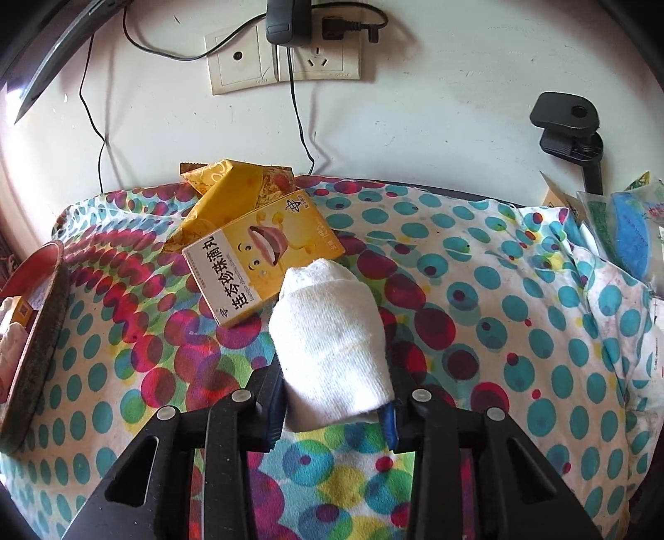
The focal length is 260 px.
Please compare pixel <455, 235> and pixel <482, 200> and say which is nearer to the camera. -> Pixel <455, 235>
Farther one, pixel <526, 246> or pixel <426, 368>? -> Pixel <526, 246>
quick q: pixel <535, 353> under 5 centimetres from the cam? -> No
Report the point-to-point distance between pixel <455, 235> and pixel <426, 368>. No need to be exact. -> Approx. 13 centimetres
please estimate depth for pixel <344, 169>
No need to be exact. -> Approx. 28 centimetres
